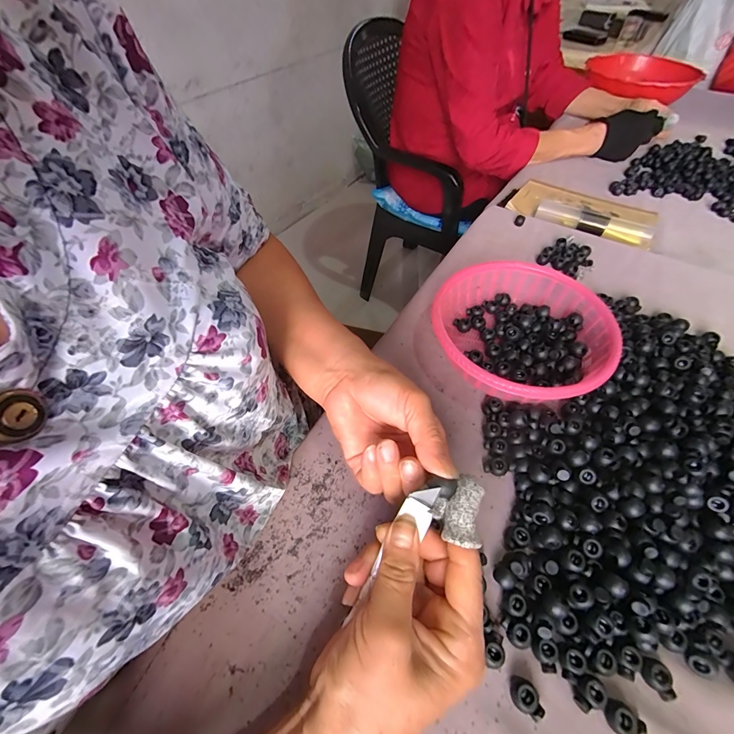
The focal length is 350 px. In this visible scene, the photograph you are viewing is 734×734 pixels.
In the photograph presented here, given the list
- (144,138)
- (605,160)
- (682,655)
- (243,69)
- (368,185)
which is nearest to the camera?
(144,138)

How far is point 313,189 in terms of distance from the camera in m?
1.510

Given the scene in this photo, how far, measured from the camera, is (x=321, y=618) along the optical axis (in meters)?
0.241

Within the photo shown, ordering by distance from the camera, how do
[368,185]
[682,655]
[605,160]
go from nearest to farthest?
[682,655] → [605,160] → [368,185]

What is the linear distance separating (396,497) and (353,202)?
1.763 m

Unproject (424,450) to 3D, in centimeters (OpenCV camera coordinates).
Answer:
(3.7, 5.3, 22.3)

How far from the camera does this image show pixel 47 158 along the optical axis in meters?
0.146

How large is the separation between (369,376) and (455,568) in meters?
0.129

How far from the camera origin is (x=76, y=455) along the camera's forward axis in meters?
0.151

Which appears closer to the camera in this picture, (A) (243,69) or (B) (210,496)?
(B) (210,496)

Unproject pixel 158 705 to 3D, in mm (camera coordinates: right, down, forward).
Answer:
(-129, 209, 215)

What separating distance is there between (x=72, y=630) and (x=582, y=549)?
288 mm

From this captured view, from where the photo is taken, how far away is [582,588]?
227 millimetres

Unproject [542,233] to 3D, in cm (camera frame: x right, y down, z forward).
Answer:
(25.3, -19.3, 50.3)

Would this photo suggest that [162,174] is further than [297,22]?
No

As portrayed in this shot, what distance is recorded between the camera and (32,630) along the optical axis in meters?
0.132

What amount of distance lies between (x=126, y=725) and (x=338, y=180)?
5.915 ft

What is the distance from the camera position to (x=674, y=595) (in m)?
0.227

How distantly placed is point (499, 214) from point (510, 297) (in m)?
0.210

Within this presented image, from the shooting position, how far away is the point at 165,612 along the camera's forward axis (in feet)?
0.583

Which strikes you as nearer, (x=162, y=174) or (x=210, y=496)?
(x=162, y=174)

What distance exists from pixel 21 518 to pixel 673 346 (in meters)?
0.491

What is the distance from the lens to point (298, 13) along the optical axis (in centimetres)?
113.8
